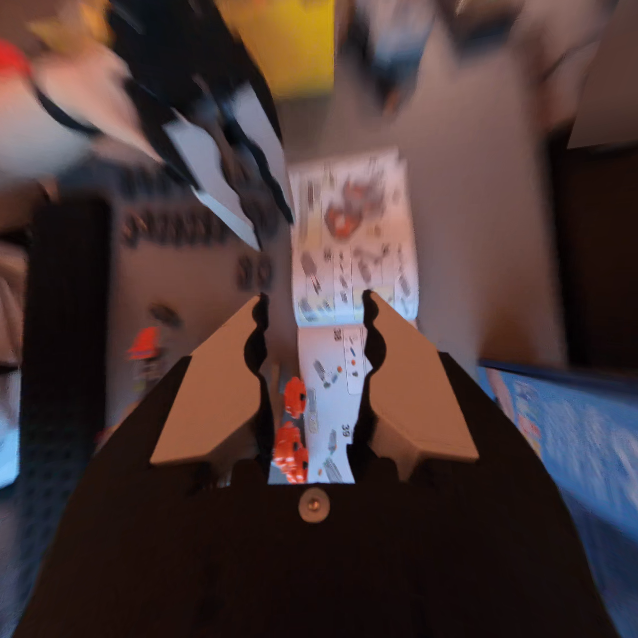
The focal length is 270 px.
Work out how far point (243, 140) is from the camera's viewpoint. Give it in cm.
20.7 cm
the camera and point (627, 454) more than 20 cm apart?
no
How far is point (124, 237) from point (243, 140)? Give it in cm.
22.2 cm
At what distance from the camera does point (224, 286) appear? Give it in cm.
30.9 cm
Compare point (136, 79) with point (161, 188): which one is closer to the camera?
point (136, 79)
